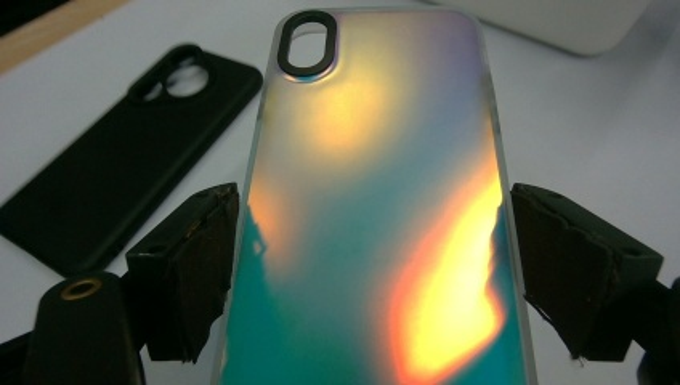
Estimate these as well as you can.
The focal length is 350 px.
Which is closer to the camera if you compare the iridescent orange-teal phone case near (369, 199) and the black phone case near (121, 175)?
Answer: the iridescent orange-teal phone case
Distance of point (432, 337) from the lens? (Unit: millimeters)
Answer: 73 millimeters
Which one is more distant from the lens: point (401, 29) or point (101, 93)?
Answer: point (101, 93)
Pick the farther one: point (364, 149) or point (146, 89).
Answer: point (146, 89)
